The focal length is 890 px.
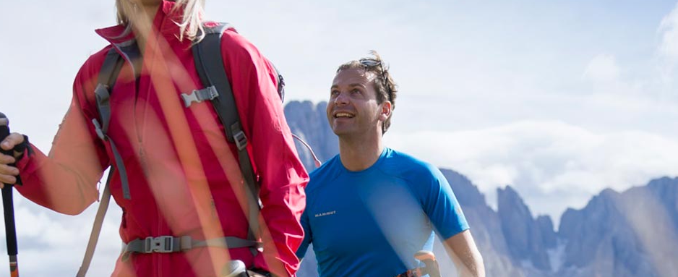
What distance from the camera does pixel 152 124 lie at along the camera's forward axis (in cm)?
400

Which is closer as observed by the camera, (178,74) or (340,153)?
(178,74)

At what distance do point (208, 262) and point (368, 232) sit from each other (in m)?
2.47

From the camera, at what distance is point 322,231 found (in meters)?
6.27

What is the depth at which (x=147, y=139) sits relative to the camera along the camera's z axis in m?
4.01

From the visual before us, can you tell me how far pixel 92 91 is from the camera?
4332mm

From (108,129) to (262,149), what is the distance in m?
0.75

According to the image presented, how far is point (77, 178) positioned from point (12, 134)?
14.4 inches

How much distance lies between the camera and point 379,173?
20.9 feet

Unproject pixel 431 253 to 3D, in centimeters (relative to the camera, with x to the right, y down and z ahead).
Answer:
(63, 78, 602)

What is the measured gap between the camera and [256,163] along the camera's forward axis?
12.8 feet

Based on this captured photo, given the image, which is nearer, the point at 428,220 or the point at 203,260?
the point at 203,260

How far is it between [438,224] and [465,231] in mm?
225

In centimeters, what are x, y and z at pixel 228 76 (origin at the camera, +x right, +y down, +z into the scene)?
(-48, -28, 401)

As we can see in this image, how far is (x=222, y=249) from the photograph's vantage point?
3.75 m

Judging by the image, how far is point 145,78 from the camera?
4101 mm

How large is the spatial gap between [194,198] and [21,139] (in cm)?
81

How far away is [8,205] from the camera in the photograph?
4.12 metres

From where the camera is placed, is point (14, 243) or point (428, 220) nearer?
point (14, 243)

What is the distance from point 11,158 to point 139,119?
1.76ft

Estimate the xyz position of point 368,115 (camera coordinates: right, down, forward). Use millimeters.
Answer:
(215, -168, 6456)
